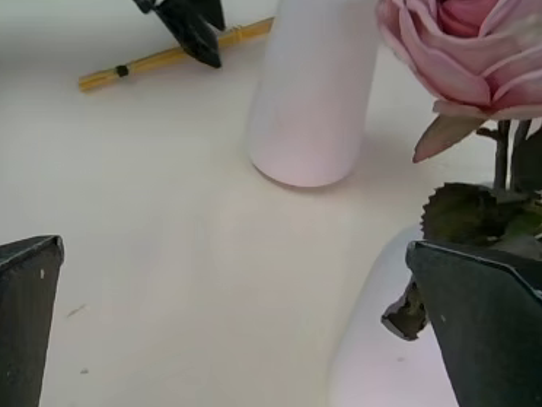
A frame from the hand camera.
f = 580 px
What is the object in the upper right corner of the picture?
It is a pink rose.
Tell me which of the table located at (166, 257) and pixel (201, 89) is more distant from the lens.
pixel (201, 89)
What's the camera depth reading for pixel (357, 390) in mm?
268
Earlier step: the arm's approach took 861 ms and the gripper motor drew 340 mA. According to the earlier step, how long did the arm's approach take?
861 ms
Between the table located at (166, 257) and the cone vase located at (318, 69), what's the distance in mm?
144
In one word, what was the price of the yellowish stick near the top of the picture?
Unknown
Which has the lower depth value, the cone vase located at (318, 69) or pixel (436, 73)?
pixel (436, 73)
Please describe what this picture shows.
Two dark gripper fingers are positioned above a white surface holding a pink rose, pale smooth objects, and a yellowish stick with something black beside it.
